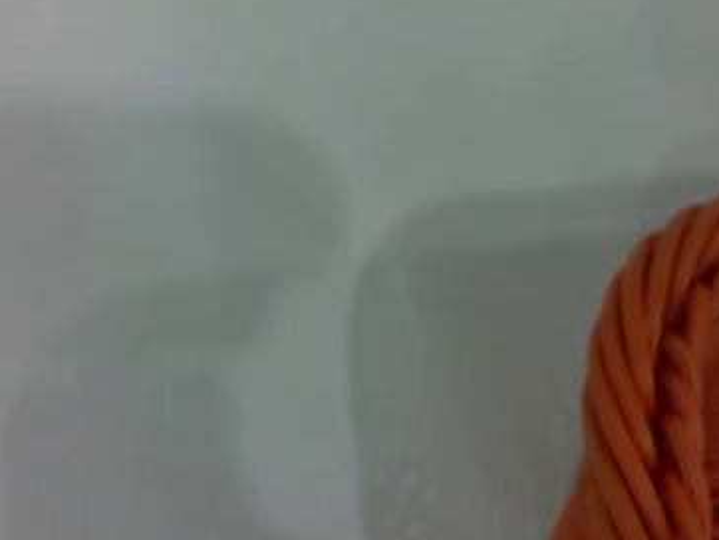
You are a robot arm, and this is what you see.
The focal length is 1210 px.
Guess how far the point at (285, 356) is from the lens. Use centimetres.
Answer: 25.6
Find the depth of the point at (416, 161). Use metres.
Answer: 0.276
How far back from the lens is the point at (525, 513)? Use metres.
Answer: 0.254
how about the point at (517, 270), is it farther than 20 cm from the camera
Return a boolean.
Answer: true
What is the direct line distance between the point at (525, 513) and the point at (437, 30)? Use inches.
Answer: 4.5
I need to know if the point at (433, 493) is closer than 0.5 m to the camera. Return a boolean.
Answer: true
